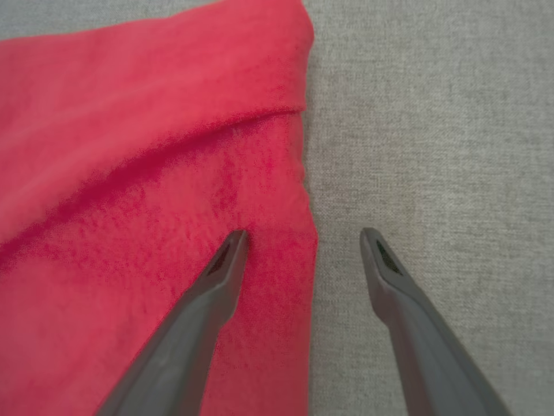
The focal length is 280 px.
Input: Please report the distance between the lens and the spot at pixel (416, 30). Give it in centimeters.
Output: Around 12 cm.
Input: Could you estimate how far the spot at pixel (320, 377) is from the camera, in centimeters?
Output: Around 11 cm.
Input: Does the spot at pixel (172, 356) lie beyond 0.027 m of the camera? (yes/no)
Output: Yes.
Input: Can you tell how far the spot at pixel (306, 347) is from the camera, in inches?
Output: Around 4 in.
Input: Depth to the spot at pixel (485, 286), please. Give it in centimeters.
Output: Around 10 cm.
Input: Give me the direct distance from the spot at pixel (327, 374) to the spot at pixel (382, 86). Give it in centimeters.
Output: Around 12 cm.
